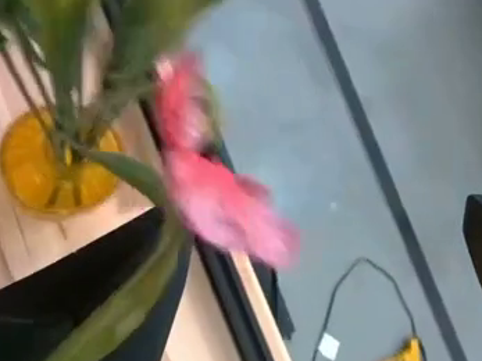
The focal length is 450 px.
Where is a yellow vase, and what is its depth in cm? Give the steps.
Pixel: (57, 188)
Edges: (2, 141), (90, 207)
Size in the image = sqrt((90 - 2)^2 + (207 - 141)^2) = 110 px
Actual size: about 6.5 cm
Distance = focal length * actual size / size in the image = 450 * 6.5 / 110 = 26.6 cm
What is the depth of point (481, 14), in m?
2.44
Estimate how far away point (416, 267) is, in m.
1.67
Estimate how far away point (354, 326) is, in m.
1.46
